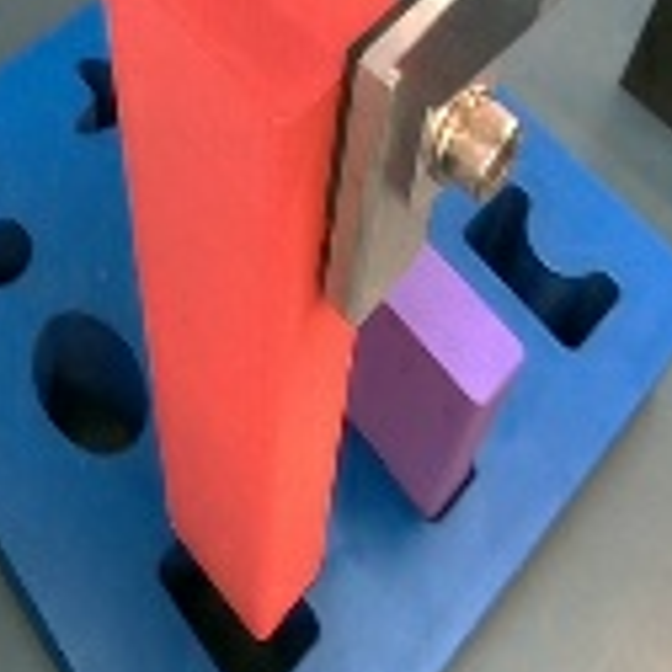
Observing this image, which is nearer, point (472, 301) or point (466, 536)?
point (472, 301)

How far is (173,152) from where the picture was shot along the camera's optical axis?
0.140 meters

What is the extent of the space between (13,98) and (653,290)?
0.239m

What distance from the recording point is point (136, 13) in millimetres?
131

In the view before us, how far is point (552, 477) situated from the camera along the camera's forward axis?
272 millimetres

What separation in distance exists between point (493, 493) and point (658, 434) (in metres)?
0.111

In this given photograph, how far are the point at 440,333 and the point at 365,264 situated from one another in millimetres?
91

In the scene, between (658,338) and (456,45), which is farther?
(658,338)

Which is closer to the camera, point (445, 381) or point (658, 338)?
point (445, 381)

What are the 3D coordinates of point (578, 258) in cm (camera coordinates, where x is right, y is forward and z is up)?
(8.5, 31.2, 2.1)

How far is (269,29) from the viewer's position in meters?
0.124

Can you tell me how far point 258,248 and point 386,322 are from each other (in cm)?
10.0

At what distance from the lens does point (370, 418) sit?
25.7 centimetres

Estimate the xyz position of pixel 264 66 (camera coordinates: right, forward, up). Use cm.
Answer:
(-1.1, 12.0, 2.9)

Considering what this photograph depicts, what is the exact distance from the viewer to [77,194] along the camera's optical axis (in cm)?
29.0

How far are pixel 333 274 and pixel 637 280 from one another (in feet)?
0.652

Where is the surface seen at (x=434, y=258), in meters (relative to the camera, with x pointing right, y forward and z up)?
(0.026, 0.235, 0.016)

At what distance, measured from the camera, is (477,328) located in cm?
22.7

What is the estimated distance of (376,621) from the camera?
24.2 cm

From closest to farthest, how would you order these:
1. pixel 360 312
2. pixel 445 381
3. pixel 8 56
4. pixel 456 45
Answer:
pixel 456 45 → pixel 360 312 → pixel 445 381 → pixel 8 56

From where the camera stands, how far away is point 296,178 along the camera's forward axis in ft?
0.411

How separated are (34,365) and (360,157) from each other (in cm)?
17.2

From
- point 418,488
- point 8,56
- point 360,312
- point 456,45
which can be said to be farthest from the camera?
point 8,56
